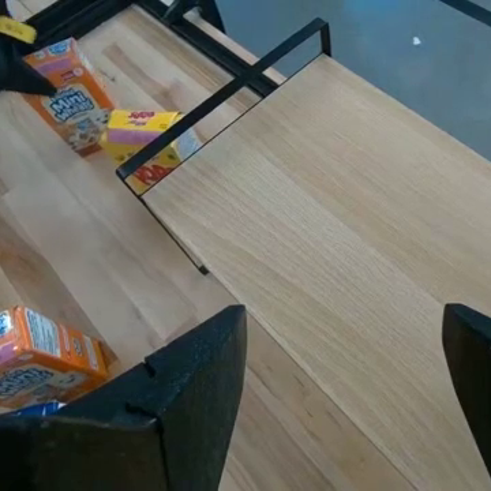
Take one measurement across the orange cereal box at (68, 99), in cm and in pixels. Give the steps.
Real size ≈ 12.6 cm
Opposite edges: (39, 51), (99, 149)
Apparent size = √((99 - 39)² + (149 - 51)²) = 115 px
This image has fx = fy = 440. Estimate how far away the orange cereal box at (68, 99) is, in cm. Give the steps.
Distance from the camera = focal length × real size / apparent size = 440 × 12.6 / 115 = 48.2 cm
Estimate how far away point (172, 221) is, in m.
0.326
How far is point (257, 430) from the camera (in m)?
0.395
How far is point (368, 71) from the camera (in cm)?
175.6
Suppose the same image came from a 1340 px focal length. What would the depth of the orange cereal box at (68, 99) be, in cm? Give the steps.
Distance from the camera = focal length × real size / apparent size = 1340 × 12.6 / 115 = 146.8 cm
